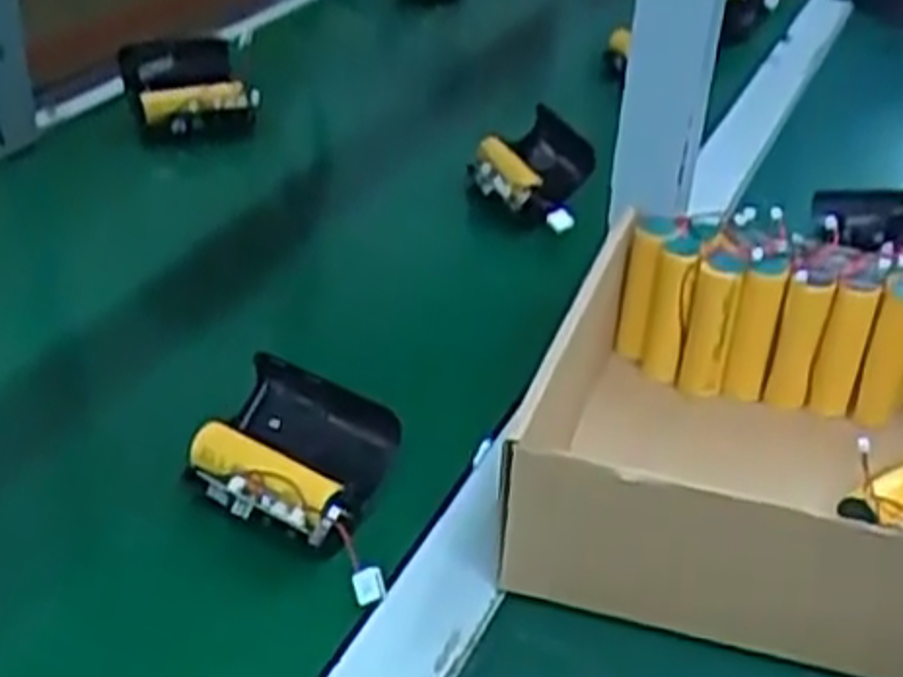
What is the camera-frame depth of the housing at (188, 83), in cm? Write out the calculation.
Edges: (125, 92), (259, 92)
Physical span parallel to the image plane ≈ 9.7 cm
Apparent span = 259 - 125 = 134 px
Focal length ≈ 1220 px
Depth = focal length * physical span / apparent span = 1220 * 9.7 / 134 = 88.3 cm
